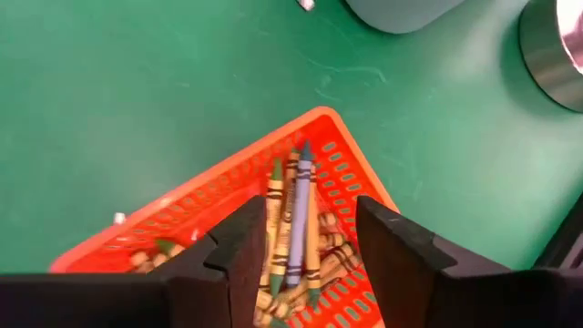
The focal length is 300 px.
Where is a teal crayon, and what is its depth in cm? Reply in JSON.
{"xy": [306, 156], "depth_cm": 18.0}
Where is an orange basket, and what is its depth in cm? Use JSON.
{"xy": [180, 215], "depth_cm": 16.5}
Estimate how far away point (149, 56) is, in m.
0.204
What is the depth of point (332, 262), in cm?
19.6
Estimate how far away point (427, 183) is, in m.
0.228
